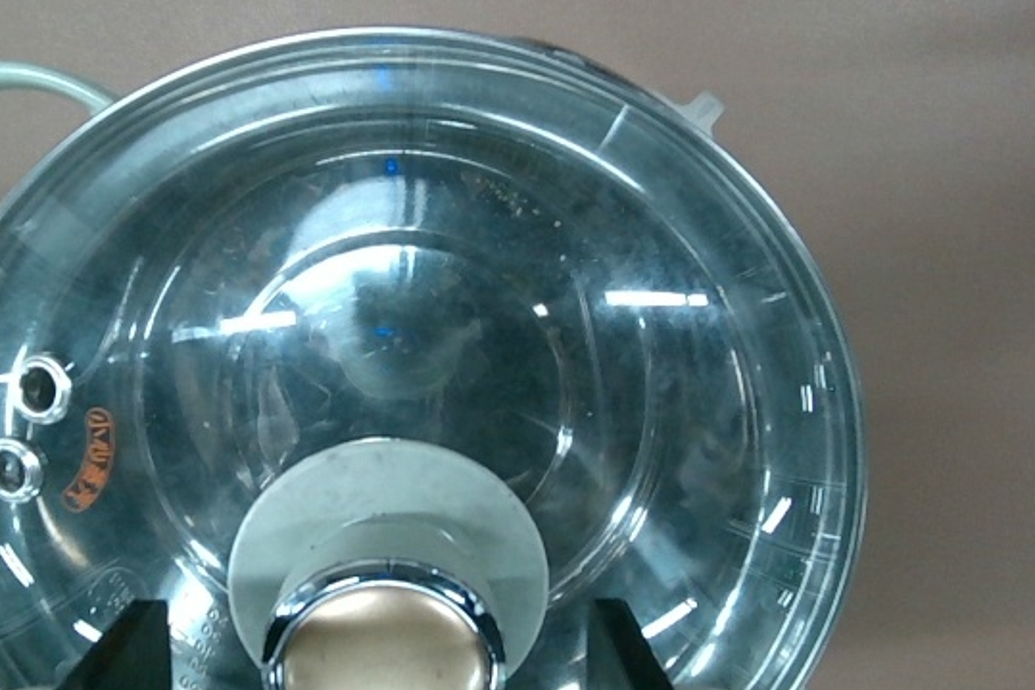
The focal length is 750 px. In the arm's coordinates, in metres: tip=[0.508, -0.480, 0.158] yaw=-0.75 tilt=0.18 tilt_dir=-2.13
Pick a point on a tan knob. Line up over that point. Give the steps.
Tan knob: at (385, 673)
Where the gripper would land: (379, 618)
Offset right in the image ≈ 0.002 m
Offset up in the image ≈ 0.011 m (measured in the arm's xy plane; from this camera angle, the point appears below the landing spot)
Image right, in the arm's axes = (cos(yaw), sin(yaw)) = (cos(-0.75), sin(-0.75)) = (0.732, -0.682)
Image up, in the arm's axes = (-sin(yaw), cos(yaw)) = (0.682, 0.732)
Move = offset right × image right + offset up × image up = 0.002 × (0.732, -0.682) + 0.011 × (0.682, 0.732) = (0.009, 0.007) m
New position = tip + move = (0.508, -0.480) + (0.009, 0.007) = (0.517, -0.473) m
Length of the move = √(0.009² + 0.007²) = 0.011 m
Lined up already (within 0.02 m)? 0.011 < 0.02, so yes
